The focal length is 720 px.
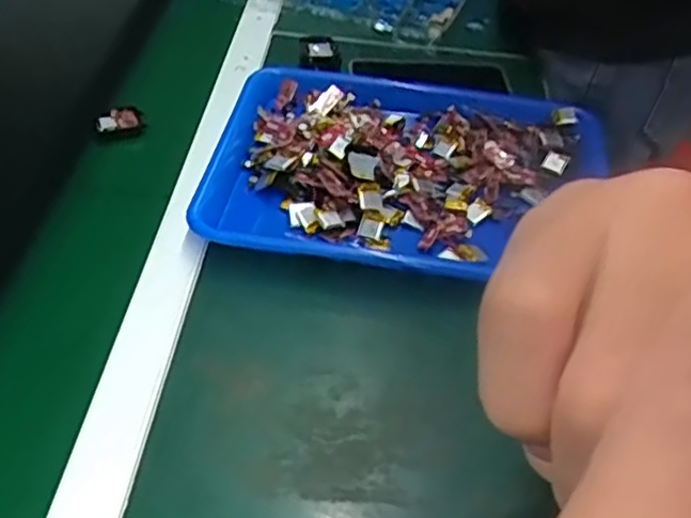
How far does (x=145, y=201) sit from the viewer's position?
0.61m

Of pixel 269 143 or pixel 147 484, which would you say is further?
pixel 269 143

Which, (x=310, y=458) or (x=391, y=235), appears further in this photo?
(x=391, y=235)

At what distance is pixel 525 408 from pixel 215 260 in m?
0.43

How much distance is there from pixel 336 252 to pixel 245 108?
0.18 metres

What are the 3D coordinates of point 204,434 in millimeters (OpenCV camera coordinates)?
(-86, 107, 441)

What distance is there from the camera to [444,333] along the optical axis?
1.694ft

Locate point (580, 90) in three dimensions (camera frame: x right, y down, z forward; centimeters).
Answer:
(23.4, -16.8, 72.0)

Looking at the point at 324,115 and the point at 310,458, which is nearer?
the point at 310,458

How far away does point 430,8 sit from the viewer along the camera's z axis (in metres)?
0.87

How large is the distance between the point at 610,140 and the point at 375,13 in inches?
12.14

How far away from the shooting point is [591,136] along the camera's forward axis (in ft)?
2.23

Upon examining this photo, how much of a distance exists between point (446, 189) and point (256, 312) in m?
0.20

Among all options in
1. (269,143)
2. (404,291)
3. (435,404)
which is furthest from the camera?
(269,143)

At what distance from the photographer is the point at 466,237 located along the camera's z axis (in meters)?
0.56

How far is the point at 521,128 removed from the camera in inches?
25.65

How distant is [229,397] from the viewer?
465mm

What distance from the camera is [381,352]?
1.646 ft

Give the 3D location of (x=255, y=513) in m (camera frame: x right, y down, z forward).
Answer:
(-0.051, 0.145, 0.410)

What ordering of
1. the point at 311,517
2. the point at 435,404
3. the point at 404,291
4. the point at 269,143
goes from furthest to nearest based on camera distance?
the point at 269,143, the point at 404,291, the point at 435,404, the point at 311,517

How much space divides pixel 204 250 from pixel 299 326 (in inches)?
3.73

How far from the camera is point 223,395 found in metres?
0.46

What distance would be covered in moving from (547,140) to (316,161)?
201 mm
